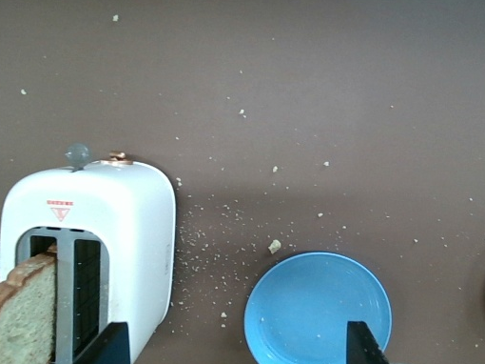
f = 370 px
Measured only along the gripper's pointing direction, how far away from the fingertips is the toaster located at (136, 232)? about 0.189 m
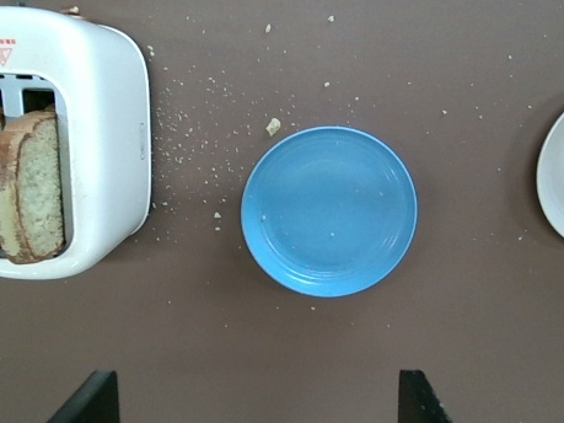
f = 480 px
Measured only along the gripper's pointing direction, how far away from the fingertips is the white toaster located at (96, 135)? about 0.229 m
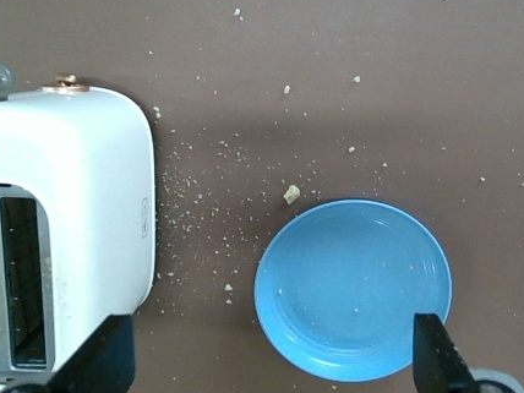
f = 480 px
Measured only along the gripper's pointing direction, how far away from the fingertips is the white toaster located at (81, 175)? about 0.161 m
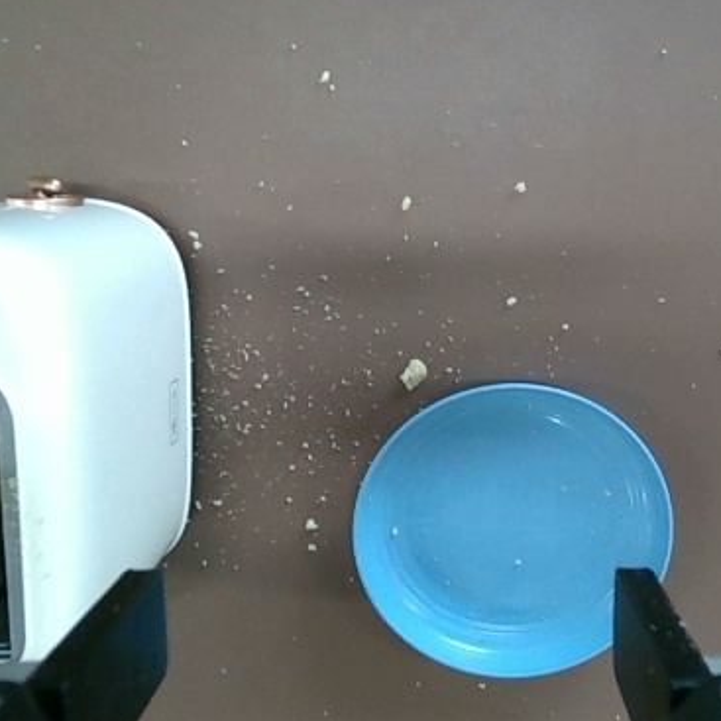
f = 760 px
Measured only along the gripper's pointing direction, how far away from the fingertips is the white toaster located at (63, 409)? about 0.153 m
